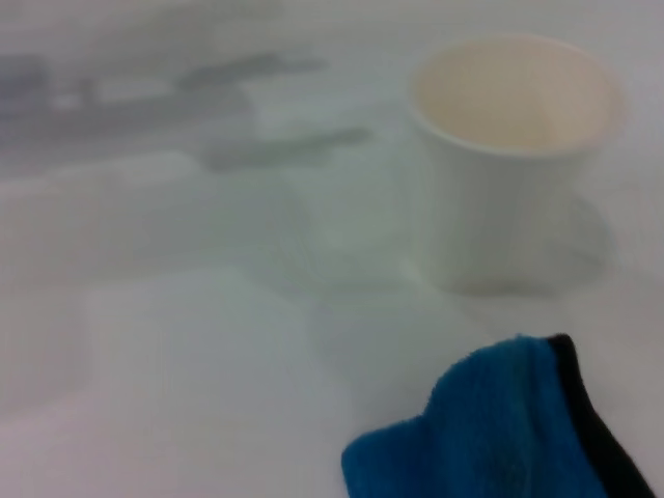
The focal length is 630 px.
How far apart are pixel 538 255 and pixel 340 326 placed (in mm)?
93

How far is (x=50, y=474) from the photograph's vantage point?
0.200 metres

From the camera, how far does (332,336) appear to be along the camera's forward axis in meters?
0.242

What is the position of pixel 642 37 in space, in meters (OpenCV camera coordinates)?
(0.181, -0.127, 0.378)

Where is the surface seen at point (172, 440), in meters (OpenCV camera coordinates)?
(-0.056, 0.063, 0.211)

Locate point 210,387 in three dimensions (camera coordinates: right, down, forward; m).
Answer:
(-0.046, 0.049, 0.225)

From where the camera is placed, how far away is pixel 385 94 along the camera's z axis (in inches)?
13.27

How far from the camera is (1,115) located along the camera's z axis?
31.0 cm

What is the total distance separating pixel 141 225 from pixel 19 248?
4.7 cm

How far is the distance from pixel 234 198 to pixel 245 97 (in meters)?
0.077

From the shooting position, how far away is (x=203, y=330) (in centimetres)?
24.1

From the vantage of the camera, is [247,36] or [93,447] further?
[247,36]

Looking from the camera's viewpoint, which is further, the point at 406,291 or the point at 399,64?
the point at 399,64

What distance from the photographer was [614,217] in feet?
0.949

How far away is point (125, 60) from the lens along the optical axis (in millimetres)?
352

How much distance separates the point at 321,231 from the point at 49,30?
0.217 meters

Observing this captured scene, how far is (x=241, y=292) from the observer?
0.832 feet

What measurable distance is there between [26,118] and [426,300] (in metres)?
0.213

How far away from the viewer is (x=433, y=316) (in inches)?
9.84

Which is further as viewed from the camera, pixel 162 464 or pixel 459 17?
pixel 459 17
